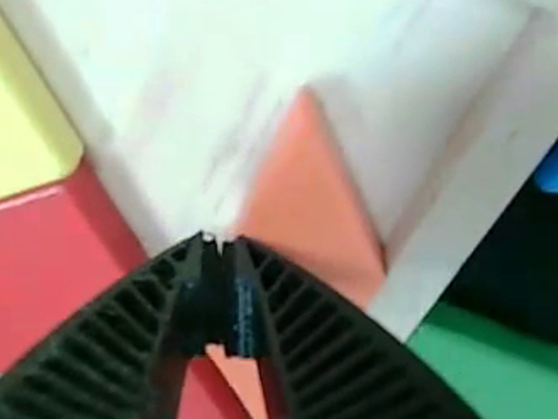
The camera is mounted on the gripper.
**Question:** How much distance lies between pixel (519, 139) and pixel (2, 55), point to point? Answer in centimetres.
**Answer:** 7.5cm

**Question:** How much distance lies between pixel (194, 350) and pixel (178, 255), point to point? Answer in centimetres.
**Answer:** 1.5cm

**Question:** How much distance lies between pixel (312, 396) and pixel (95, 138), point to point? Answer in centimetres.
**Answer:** 5.3cm

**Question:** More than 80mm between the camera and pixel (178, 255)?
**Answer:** Yes

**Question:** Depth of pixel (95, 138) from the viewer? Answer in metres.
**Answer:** 0.119m

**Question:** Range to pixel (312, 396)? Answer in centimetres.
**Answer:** 9.5cm

